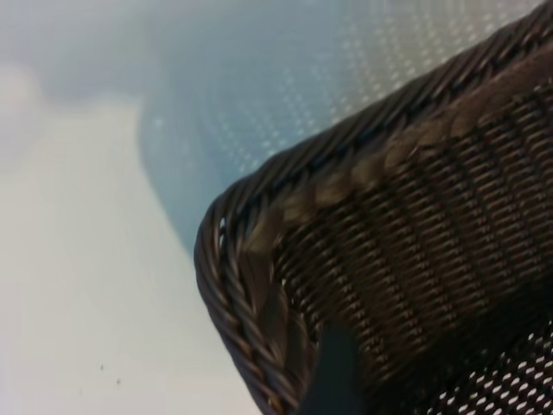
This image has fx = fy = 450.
Query: What's the distance to pixel 7,200 from the camera position? Give it in centimeters.
Result: Close to 20.0 cm.
Query: Tell me if pixel 8,45 is nearer to the camera than 10 cm.
Result: No.
Query: Please tell me the depth of pixel 7,15 as seen from the camera. Give it in centimeters.
Result: About 18.4 cm.
Query: how far apart pixel 7,200 and pixel 7,15
Give it in centimeters.
Result: approx 7.8 cm
